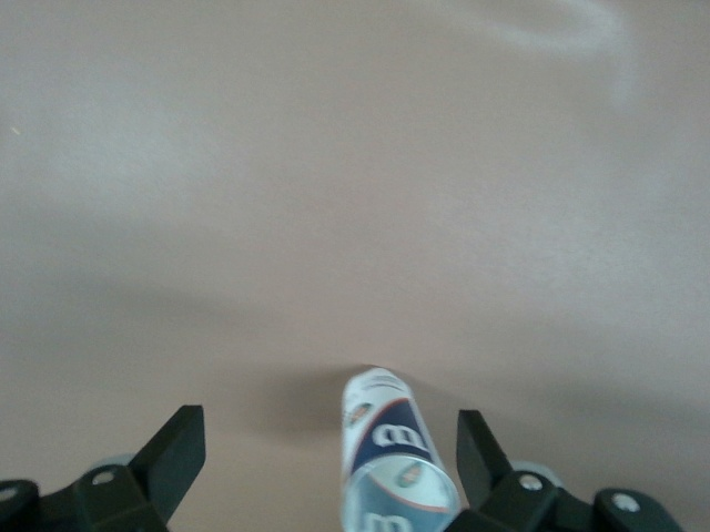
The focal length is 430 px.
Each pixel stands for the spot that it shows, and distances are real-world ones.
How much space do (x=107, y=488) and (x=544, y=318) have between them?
46.6 centimetres

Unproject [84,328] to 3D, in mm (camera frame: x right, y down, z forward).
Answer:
(-300, 64, 468)

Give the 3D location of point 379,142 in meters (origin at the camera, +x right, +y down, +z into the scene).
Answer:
(0.023, -0.138, 0.463)

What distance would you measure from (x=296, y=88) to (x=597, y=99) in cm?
32.6

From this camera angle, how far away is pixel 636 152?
0.471 meters

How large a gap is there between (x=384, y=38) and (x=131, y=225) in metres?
0.337

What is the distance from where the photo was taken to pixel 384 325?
0.478 m

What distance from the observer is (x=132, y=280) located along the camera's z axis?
46.6cm

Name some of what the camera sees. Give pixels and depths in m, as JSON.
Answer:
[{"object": "can", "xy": [388, 448], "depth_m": 0.290}]

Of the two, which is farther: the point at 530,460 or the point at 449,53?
the point at 530,460

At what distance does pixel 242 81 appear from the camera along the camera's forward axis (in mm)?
454

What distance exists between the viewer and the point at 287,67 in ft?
1.489

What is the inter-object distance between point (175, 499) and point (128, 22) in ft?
1.616

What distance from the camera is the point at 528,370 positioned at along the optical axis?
48.6cm

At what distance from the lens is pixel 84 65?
1.469 feet

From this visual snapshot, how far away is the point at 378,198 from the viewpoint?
1.533 feet
